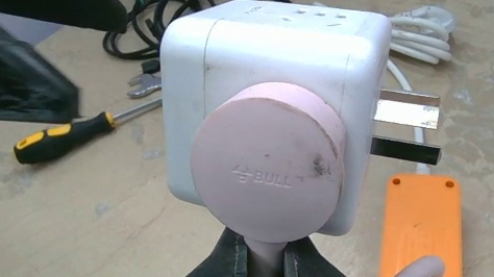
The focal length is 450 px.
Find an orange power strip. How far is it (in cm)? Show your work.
Position in the image: (422, 199)
Opposite edges: (384, 228), (461, 232)
Size in pixels = sqrt((461 - 384)^2 + (232 - 228)^2) = 77 px
Physical size: about 4.9 cm
Depth = focal length * physical size / size in pixels = 450 * 4.9 / 77 = 28.6 cm
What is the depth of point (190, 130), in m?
0.115
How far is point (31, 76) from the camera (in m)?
0.128
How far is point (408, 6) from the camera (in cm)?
51.0
